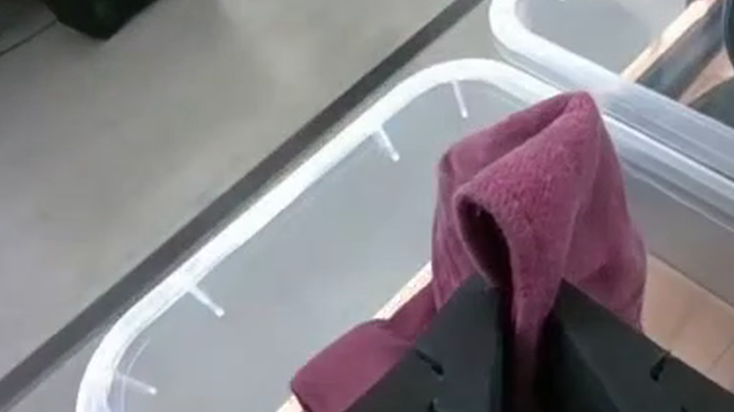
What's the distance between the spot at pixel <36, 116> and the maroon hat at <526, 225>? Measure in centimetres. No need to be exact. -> approx 242 centimetres
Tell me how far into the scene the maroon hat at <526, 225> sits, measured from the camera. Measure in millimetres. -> Depth: 87 millimetres.
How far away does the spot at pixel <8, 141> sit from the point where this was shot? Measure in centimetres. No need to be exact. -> It's about 219 centimetres away.
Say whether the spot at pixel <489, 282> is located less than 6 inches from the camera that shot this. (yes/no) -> yes
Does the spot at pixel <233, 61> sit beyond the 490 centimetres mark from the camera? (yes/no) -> no
